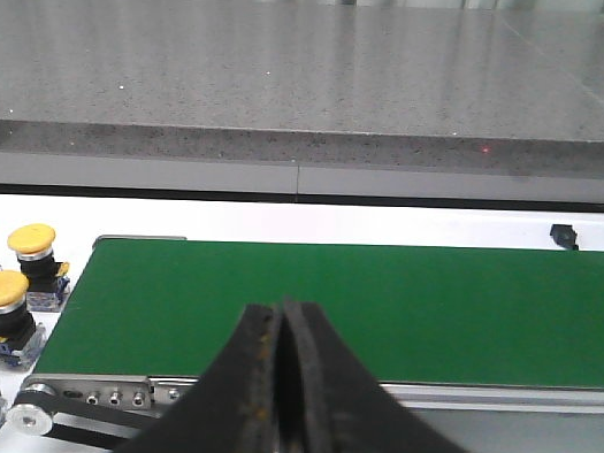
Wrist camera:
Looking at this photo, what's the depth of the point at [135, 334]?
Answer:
390 mm
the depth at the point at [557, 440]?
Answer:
418 mm
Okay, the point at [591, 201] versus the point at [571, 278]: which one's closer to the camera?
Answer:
the point at [571, 278]
